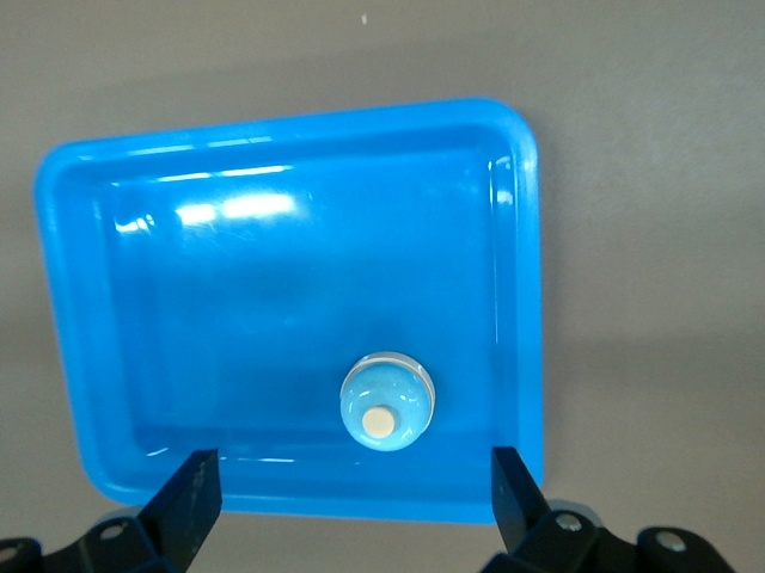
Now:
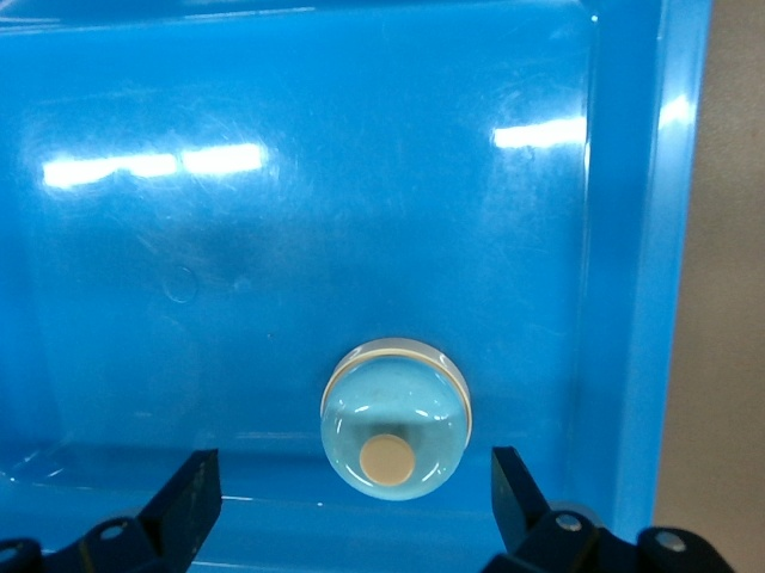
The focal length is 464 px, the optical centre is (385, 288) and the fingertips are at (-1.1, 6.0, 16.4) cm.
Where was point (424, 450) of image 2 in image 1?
[401, 418]
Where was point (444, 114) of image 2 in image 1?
[408, 211]
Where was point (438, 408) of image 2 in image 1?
[411, 394]
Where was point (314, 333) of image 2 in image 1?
[336, 349]
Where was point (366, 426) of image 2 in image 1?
[366, 404]
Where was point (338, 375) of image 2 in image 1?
[351, 374]
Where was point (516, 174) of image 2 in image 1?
[454, 245]
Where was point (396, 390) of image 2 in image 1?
[384, 381]
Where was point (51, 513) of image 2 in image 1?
[162, 472]
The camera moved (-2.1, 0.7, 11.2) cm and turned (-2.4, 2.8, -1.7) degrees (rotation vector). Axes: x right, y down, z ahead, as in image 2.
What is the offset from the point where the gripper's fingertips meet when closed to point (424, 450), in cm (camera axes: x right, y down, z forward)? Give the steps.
Same point in image 1: (401, 418)
Lens distortion: small
With the camera's turn undone = (401, 418) rotated by (2.4, -2.8, 1.7) degrees = (375, 397)
Disparity in y = 397 - 450 = -53 px
Pixels from centre = 397 - 288 = 109 px
Depth = (focal length * move down - pixels from centre * move ahead) / disparity = (464 * 0.7 - 109 * 11.2) / (-53) = (324.8 - 1220.8) / (-53) = -896 / (-53) = 16.9 cm
Right of the camera = (x - centre x) * depth / focal length = (424 - 385) * 16.9 / 464 = 1.4 cm
Down from the camera = (y - centre y) * depth / focal length = (450 - 288) * 16.9 / 464 = 5.9 cm
Offset = (right, down, depth) - fingertips = (1.4, 5.9, 16.9) - (-1.1, 6.0, 16.4) = (2.5, -0.1, 0.5) cm
Between the fingers? maybe
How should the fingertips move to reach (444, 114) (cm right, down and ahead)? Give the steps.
Same point in image 1: (408, 211)
Lens distortion: small
With the camera's turn undone = (408, 211) rotated by (2.4, -2.8, 1.7) degrees = (388, 191)
Disparity in y = 191 - 114 = 77 px
Pixels from centre = 191 - 288 = -97 px
Depth = (focal length * move down - pixels from centre * move ahead) / disparity = (464 * 0.7 - (-97) * 11.2) / 77 = (324.8 - (-1086.4)) / 77 = 1411.2 / 77 = 18.3 cm
Right of the camera = (x - centre x) * depth / focal length = (444 - 385) * 18.3 / 464 = 2.3 cm
Down from the camera = (y - centre y) * depth / focal length = (114 - 288) * 18.3 / 464 = -6.9 cm
Offset = (right, down, depth) - fingertips = (2.3, -6.9, 18.3) - (-1.1, 6.0, 16.4) = (3.4, -12.9, 1.9) cm
Between the fingers? no
